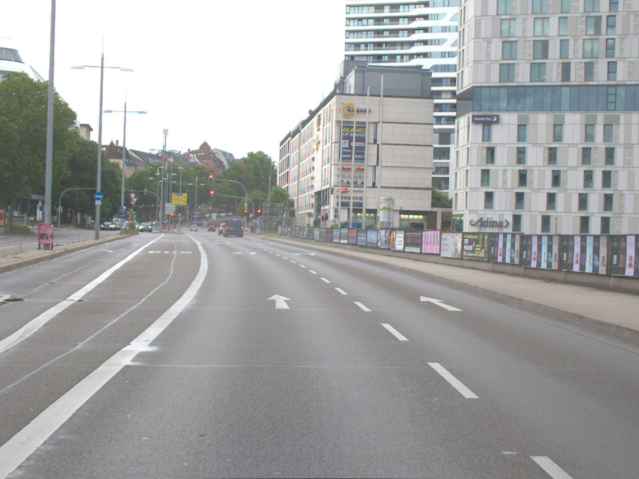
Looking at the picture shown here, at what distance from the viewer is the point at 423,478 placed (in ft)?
28.4

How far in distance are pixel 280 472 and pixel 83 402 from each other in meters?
3.64

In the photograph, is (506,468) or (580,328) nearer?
(506,468)

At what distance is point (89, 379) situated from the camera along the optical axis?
13.7m

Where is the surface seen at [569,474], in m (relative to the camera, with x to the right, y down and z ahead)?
(1.60, 1.49, 8.77)

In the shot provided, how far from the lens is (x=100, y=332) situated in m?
19.8

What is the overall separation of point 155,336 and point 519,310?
9974mm

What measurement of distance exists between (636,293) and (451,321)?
7882 mm

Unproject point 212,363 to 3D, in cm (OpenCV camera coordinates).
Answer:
(-122, 140, 1554)

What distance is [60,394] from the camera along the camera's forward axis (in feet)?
40.8

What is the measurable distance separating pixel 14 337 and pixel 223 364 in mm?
4327

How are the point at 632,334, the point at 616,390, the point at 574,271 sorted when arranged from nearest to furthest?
the point at 616,390
the point at 632,334
the point at 574,271

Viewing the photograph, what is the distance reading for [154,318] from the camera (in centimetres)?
2282

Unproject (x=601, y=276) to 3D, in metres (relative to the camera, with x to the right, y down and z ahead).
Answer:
(6.51, 0.84, 31.68)

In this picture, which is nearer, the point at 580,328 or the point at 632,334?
the point at 632,334

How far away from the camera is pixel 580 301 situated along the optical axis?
27.6 m

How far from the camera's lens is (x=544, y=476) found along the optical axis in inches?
345

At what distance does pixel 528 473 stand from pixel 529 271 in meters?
30.3

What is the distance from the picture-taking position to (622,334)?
20.0 meters

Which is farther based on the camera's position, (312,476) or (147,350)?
(147,350)

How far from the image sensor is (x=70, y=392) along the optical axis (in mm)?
12676

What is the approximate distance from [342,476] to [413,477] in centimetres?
46

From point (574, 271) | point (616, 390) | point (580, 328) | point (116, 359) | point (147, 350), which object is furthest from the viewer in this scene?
point (574, 271)
